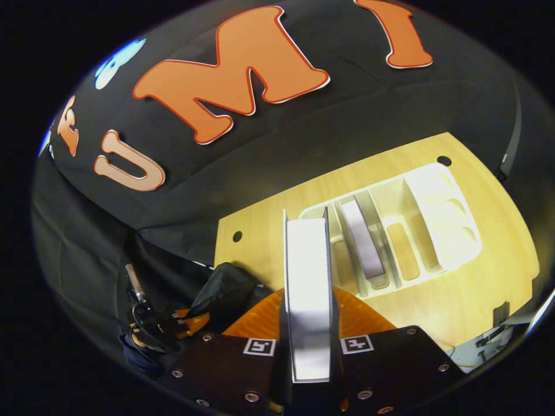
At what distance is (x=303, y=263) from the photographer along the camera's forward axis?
0.411 ft

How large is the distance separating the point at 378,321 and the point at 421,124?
2.203 ft

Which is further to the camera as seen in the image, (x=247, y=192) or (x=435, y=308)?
(x=247, y=192)

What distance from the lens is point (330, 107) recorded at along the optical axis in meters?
0.387

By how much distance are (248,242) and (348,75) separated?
0.714 metres

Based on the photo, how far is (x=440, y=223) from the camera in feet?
0.875

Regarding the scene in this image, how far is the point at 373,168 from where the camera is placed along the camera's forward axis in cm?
57.3

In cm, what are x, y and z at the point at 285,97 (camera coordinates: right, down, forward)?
(0.9, -28.2, 35.2)

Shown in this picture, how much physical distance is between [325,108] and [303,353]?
20.00 inches

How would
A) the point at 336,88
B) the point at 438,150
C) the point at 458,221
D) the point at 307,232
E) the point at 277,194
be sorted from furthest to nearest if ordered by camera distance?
1. the point at 277,194
2. the point at 438,150
3. the point at 336,88
4. the point at 458,221
5. the point at 307,232

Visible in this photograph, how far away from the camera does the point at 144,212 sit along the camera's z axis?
0.741 m

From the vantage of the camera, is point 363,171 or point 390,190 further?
point 363,171

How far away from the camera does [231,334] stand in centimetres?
7.4

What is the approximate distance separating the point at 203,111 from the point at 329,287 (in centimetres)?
45.0

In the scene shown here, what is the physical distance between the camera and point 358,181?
589 millimetres

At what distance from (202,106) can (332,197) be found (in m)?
0.510

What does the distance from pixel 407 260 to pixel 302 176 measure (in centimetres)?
48.3

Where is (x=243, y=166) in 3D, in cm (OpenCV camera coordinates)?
(-11.1, -15.2, 57.9)

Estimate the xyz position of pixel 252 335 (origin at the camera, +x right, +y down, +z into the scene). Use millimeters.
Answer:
(-16, 74, 74)

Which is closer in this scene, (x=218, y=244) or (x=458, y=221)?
(x=458, y=221)

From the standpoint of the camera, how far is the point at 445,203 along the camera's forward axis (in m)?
0.267

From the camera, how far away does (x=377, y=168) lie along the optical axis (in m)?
0.564

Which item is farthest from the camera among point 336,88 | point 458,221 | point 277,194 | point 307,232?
point 277,194
